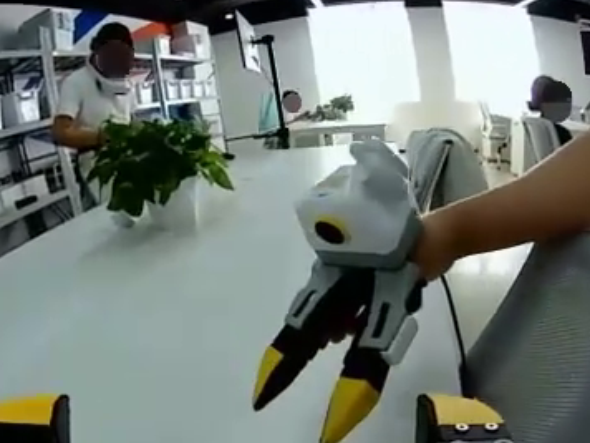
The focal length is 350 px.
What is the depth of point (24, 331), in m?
0.501
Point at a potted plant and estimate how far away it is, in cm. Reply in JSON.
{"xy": [149, 160], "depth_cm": 78.4}
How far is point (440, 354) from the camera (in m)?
0.342
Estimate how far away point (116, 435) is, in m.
0.298
